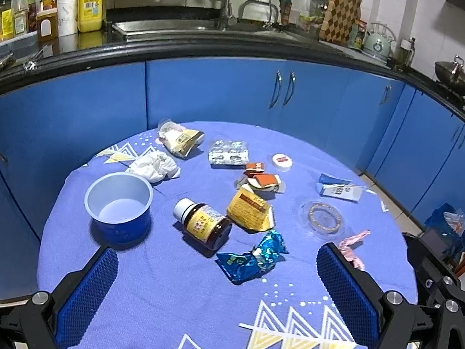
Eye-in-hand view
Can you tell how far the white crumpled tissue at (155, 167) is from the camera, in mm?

357

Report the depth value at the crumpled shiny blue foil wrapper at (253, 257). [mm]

263

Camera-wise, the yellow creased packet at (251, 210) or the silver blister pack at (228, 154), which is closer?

yellow creased packet

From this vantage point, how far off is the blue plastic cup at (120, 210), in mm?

309

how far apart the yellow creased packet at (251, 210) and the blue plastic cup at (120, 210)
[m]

0.18

